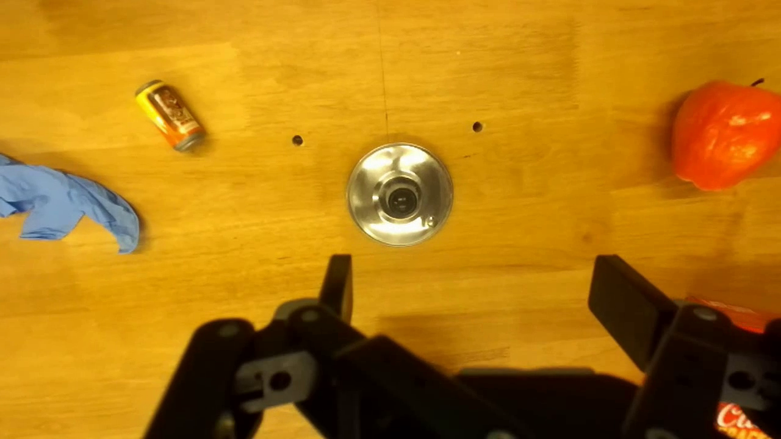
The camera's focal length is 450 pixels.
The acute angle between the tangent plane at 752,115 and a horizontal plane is 20°.
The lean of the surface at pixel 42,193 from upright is 62°.
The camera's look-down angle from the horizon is 75°.
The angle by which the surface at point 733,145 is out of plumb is 67°.
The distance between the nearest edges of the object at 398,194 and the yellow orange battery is 125 mm.
